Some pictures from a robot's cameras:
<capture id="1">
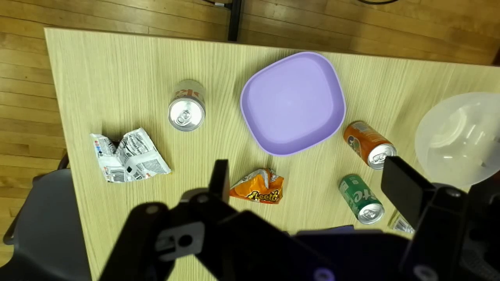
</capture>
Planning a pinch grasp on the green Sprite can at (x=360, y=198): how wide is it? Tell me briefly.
Looks like 2.1 in.

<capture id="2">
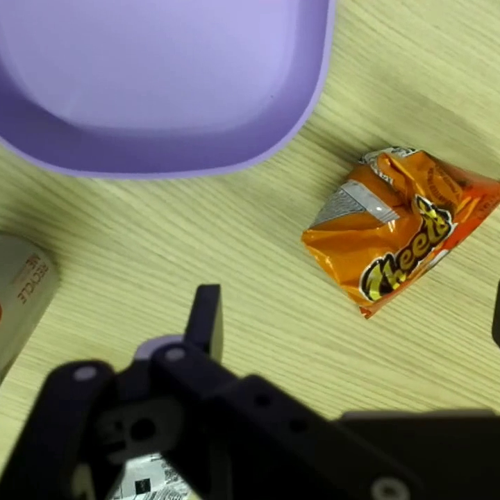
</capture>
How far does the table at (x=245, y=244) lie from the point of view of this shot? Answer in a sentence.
That's 12.6 in.

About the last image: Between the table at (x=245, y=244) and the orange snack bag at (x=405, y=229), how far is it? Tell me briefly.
Roughly 4.3 in in a straight line.

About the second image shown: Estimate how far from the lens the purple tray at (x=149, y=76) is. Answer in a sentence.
I'd estimate 10.6 in.

